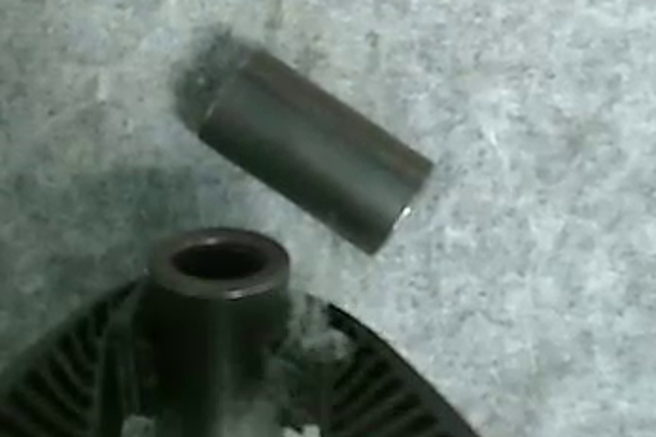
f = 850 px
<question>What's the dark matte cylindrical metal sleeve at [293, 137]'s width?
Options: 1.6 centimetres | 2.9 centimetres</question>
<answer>1.6 centimetres</answer>
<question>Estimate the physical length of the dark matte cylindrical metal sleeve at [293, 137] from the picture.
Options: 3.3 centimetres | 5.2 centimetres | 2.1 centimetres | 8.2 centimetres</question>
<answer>3.3 centimetres</answer>
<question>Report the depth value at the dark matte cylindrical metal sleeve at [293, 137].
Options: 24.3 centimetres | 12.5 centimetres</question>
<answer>12.5 centimetres</answer>
